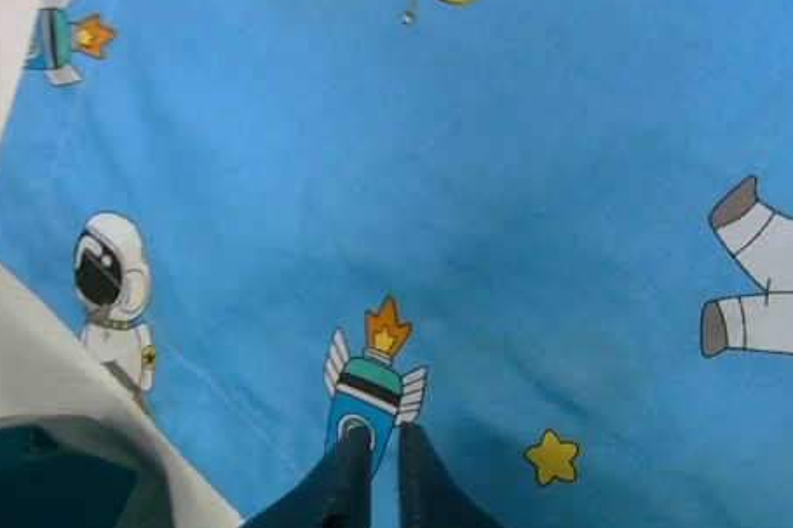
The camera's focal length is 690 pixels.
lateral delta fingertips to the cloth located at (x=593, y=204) 4.4 centimetres to the right
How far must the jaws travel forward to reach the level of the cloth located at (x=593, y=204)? 3.4 centimetres
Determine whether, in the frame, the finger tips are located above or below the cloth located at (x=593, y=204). below
